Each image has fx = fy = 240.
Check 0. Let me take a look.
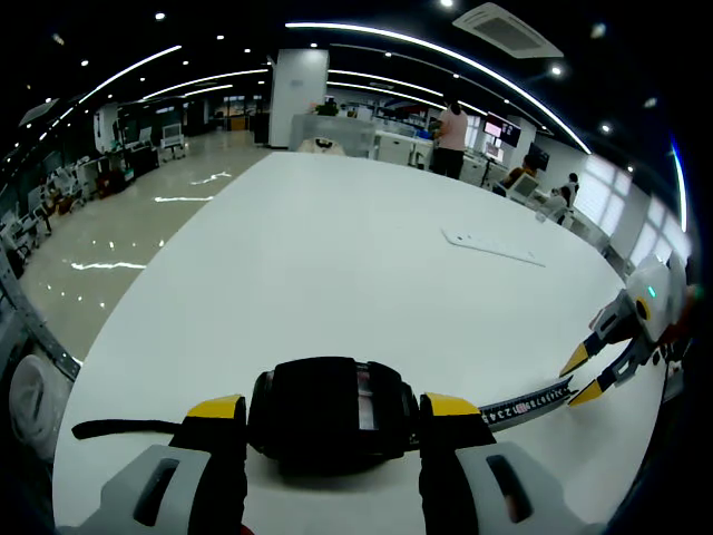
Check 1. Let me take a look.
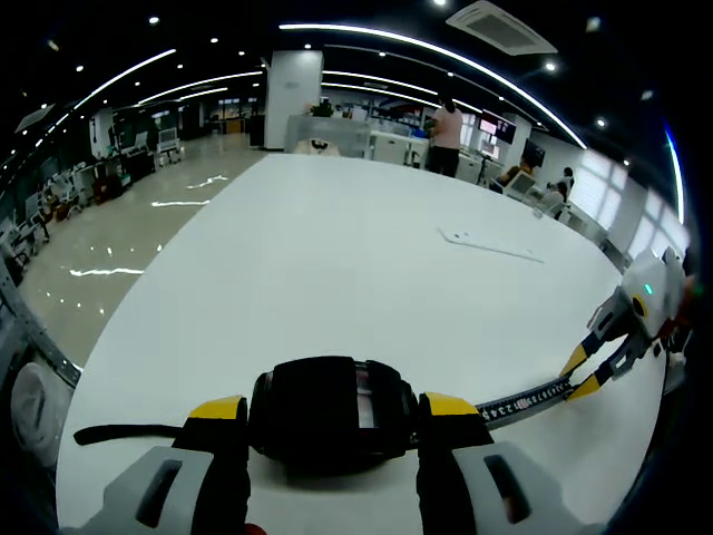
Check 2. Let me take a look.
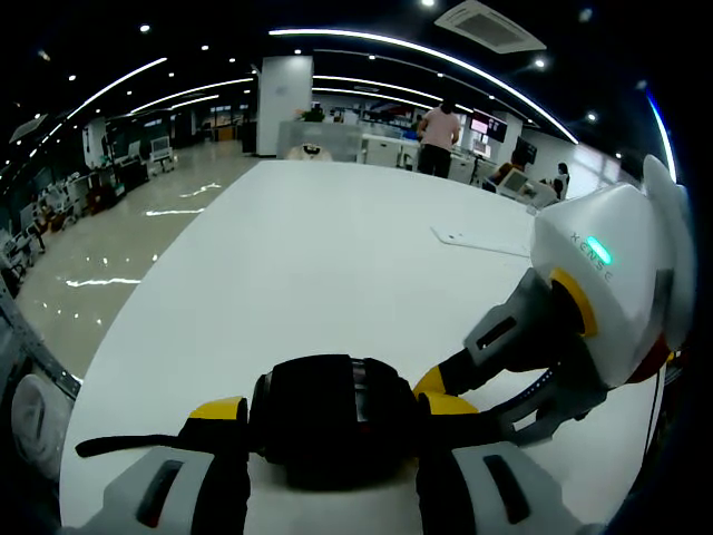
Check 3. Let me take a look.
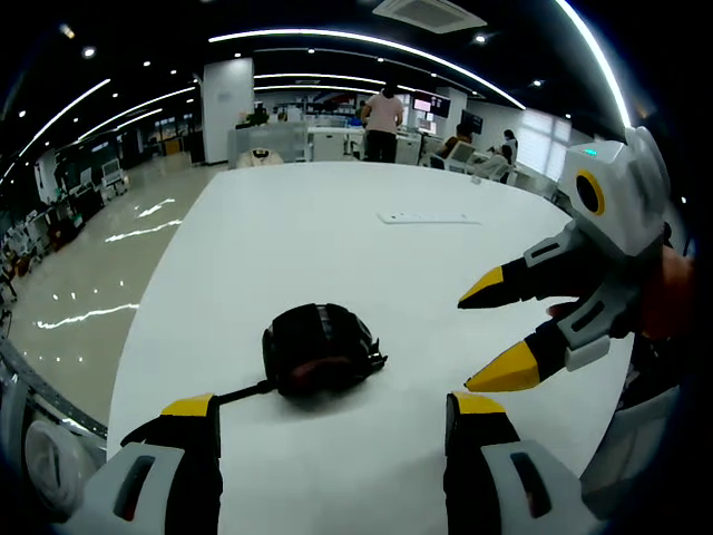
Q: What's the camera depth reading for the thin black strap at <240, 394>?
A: approximately 0.19 m
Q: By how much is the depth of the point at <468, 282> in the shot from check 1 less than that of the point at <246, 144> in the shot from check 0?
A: 4.43 m
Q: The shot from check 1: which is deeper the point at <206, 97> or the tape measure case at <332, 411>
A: the point at <206, 97>
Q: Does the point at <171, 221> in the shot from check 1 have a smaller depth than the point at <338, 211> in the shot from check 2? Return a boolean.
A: false
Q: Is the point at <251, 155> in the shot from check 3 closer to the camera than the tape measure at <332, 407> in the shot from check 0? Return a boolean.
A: false
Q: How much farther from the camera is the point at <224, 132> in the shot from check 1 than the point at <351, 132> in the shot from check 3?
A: 2.19 m
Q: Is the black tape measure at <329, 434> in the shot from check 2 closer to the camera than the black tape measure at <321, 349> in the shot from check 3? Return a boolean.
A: true
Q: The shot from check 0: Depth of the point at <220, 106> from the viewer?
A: approximately 4.47 m
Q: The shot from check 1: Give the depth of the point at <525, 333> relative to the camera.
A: approximately 0.23 m
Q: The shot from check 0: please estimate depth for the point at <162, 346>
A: approximately 0.17 m
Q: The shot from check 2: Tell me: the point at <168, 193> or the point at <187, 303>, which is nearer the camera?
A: the point at <187, 303>
